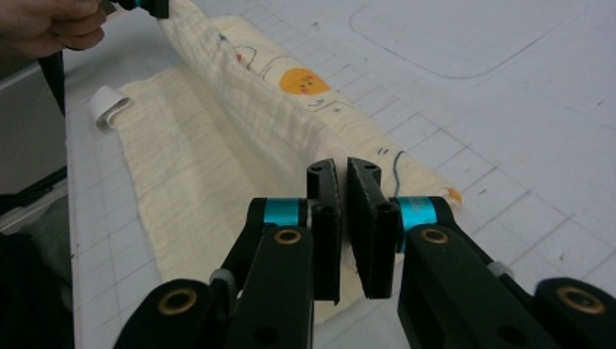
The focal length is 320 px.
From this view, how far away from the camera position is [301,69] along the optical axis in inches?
9.97

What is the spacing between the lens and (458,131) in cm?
18.7

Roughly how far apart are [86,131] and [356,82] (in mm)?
256

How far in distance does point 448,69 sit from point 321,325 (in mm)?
185

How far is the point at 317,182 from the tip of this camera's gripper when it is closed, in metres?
0.018

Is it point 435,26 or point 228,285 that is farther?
point 435,26

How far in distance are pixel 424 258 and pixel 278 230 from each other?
0.102 feet

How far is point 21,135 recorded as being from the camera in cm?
165.5

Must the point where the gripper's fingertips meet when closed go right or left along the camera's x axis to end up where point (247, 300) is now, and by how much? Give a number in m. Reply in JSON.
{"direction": "left", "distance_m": 0.019}

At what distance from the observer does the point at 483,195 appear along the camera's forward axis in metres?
0.160

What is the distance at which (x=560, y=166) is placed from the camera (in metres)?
0.158

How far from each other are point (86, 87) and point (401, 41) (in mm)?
341

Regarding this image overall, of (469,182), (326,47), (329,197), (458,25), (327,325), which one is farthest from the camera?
(326,47)

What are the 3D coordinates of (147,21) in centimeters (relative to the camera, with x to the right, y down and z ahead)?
(-21.6, -20.6, 42.3)

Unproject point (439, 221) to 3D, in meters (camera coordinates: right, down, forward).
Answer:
(0.032, 0.012, 0.077)

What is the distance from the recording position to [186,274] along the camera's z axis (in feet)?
0.584

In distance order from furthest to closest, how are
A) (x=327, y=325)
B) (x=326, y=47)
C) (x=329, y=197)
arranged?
(x=326, y=47)
(x=327, y=325)
(x=329, y=197)

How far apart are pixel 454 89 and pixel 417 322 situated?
180 mm

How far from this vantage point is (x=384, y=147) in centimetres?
19.0

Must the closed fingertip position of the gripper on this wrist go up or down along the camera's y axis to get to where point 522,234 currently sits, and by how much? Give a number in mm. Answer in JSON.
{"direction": "down", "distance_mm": 21}

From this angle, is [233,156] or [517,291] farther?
[233,156]

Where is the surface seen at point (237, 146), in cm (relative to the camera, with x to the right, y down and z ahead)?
(-5.1, -2.0, 23.0)

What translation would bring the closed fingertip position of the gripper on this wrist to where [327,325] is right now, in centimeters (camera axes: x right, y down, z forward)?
(0.0, 6.2, 3.1)

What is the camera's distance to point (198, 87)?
28.9 centimetres

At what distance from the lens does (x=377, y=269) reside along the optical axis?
0.079 m

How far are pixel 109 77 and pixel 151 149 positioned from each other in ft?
0.536

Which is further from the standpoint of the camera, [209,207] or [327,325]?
[209,207]
